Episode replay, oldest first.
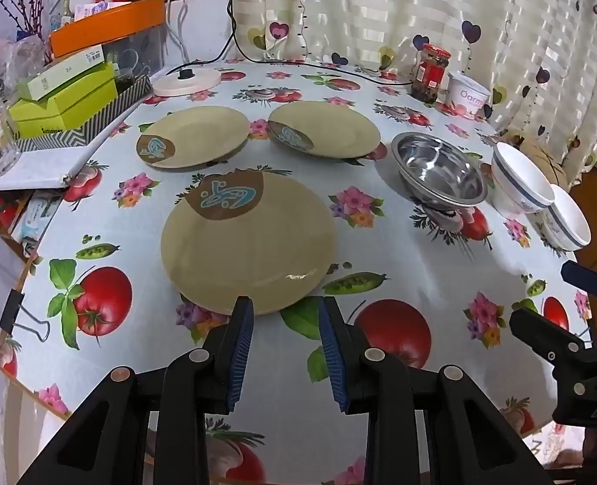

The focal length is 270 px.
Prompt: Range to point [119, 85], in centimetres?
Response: approximately 37.8 cm

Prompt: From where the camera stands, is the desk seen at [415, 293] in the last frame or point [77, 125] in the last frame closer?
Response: the desk seen at [415, 293] in the last frame

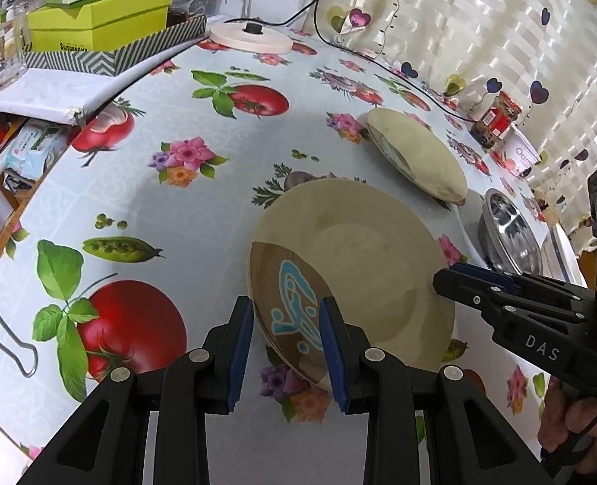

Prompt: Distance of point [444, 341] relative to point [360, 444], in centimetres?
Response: approximately 8.6 cm

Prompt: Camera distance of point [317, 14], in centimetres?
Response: approximately 40.4 cm

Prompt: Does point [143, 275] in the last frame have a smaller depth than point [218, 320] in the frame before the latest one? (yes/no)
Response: yes

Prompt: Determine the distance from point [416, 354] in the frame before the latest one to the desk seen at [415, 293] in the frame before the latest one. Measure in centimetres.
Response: approximately 5.4 cm

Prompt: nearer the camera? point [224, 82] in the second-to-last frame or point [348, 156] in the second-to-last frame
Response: point [348, 156] in the second-to-last frame

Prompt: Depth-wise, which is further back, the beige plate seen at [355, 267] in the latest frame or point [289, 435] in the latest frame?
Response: the beige plate seen at [355, 267] in the latest frame

